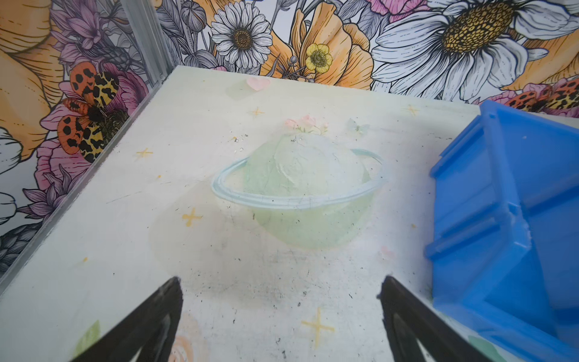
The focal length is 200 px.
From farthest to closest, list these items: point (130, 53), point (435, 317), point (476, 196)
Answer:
point (130, 53) → point (476, 196) → point (435, 317)

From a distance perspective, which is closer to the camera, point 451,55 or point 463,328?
point 463,328

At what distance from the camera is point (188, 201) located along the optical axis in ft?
0.89

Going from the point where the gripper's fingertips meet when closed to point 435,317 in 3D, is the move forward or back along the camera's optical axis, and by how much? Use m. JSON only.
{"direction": "back", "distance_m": 0.026}

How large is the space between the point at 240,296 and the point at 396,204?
23.7cm

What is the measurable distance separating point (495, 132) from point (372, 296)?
0.713 feet

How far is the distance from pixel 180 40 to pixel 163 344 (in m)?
0.54

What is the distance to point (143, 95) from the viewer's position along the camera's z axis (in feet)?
1.48

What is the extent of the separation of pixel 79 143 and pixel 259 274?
1.133 ft

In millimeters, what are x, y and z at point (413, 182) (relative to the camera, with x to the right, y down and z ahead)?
(207, 10, 320)

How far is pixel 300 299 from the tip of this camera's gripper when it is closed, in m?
0.14

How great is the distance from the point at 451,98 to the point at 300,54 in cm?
37.3

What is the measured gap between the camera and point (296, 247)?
0.814ft

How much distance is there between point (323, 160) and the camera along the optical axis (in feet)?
1.09

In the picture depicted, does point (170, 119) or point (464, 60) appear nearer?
point (170, 119)

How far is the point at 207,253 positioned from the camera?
9.29 inches

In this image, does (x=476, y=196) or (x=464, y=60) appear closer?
(x=476, y=196)

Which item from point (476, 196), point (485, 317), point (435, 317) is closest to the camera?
point (435, 317)

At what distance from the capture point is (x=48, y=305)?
0.20 metres

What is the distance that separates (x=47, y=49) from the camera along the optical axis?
0.26m

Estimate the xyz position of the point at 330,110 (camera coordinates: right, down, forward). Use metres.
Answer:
(0.096, -0.123, 0.411)

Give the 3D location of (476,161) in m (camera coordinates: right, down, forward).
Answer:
(0.224, -0.014, 0.235)

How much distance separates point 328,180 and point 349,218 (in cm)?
6.2

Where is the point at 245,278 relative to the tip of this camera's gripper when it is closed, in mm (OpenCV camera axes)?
(-41, 55, 130)

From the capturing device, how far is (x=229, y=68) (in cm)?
48.5

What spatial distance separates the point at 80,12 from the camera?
300 millimetres

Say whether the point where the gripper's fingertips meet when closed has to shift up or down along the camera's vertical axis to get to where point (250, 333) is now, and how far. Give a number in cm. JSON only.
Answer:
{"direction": "down", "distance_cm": 9.3}
